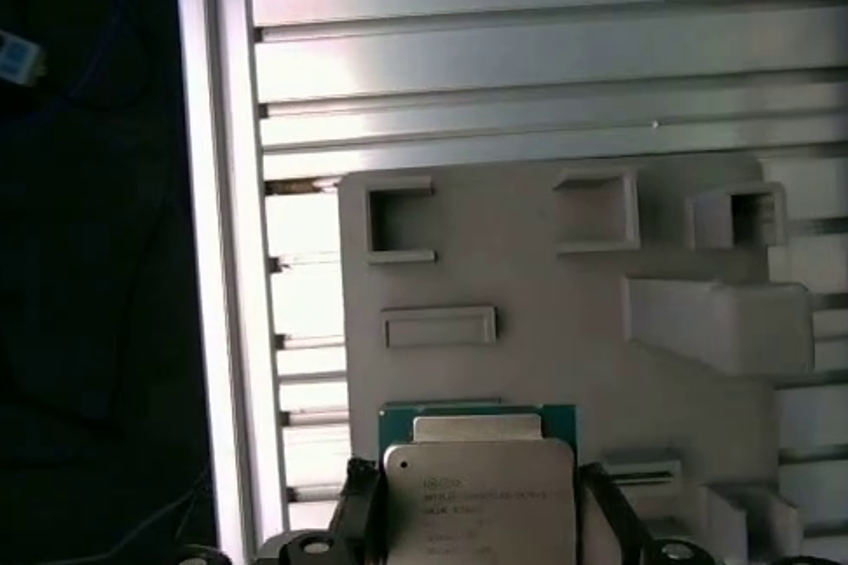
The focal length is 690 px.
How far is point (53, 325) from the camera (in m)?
1.150
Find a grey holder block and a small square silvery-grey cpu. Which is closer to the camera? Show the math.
Grey holder block: at (742, 328), depth ≈ 20.9 cm
Small square silvery-grey cpu: at (482, 525), depth ≈ 15.2 cm
Compare the depths: 15.2 < 20.9
Closer: small square silvery-grey cpu
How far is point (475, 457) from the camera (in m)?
0.153
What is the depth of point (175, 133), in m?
1.164
